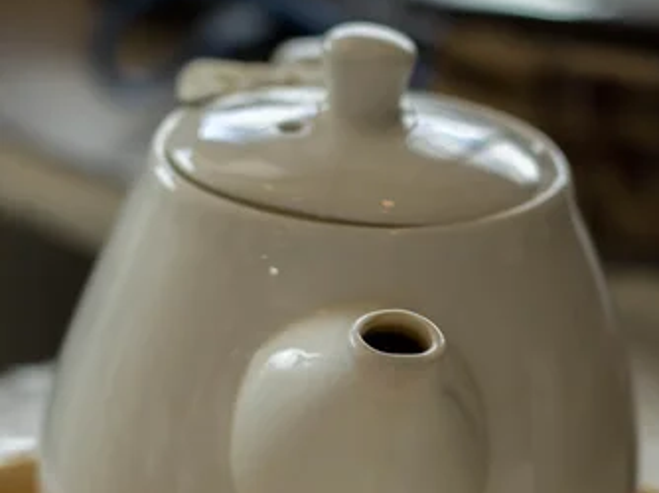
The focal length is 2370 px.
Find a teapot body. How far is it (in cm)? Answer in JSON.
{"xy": [196, 375], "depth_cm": 46.7}
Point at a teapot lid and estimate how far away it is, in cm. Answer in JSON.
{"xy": [360, 142], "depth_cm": 48.2}
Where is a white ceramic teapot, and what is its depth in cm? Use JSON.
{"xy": [326, 357], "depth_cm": 44.8}
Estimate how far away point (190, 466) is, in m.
0.47
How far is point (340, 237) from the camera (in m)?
0.47
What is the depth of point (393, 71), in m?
0.48
